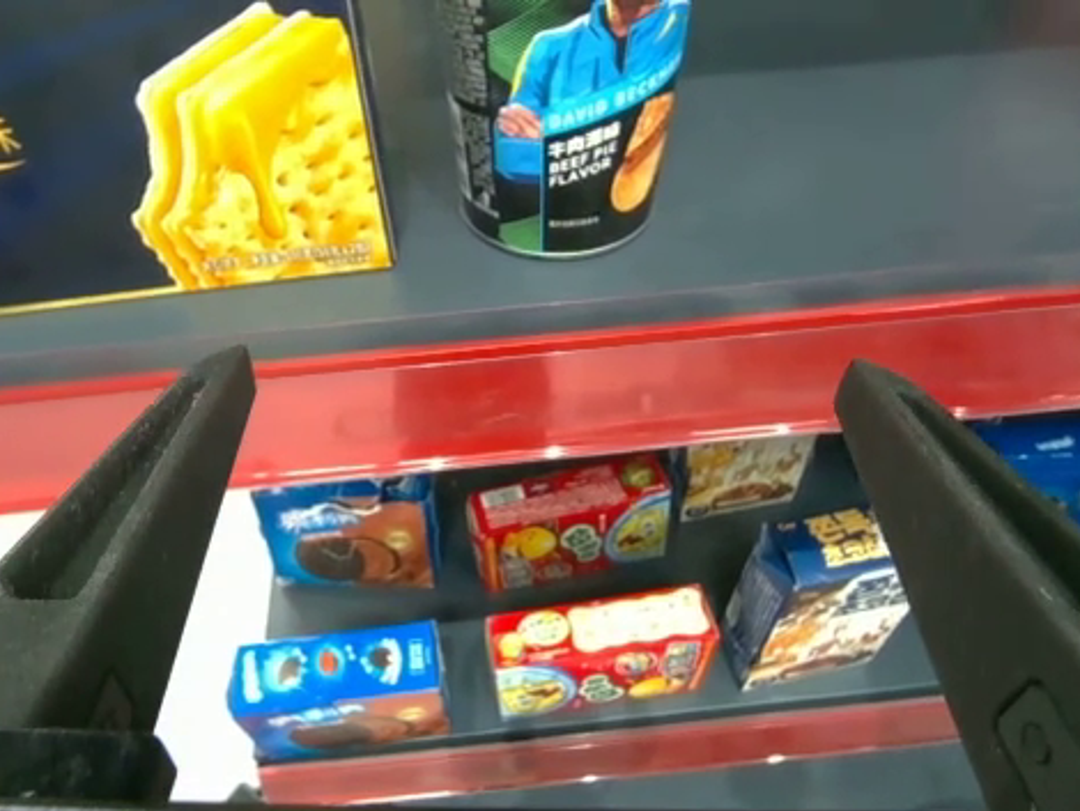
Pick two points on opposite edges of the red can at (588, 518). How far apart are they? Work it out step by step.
Physical span ~ 16.4 cm
Edges: (473, 546), (670, 499)
Span in pixels = sqrt((670 - 473)**2 + (546 - 499)**2) = 203 px
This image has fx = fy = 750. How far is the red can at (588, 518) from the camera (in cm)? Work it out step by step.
Depth = focal length * physical span / span in pixels = 750 * 16.4 / 203 = 60.6 cm
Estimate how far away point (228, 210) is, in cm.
24.8
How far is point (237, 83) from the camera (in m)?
0.218
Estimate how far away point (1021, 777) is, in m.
0.082
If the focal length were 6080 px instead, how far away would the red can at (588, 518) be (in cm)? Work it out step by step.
Depth = focal length * physical span / span in pixels = 6080 * 16.4 / 203 = 491.2 cm
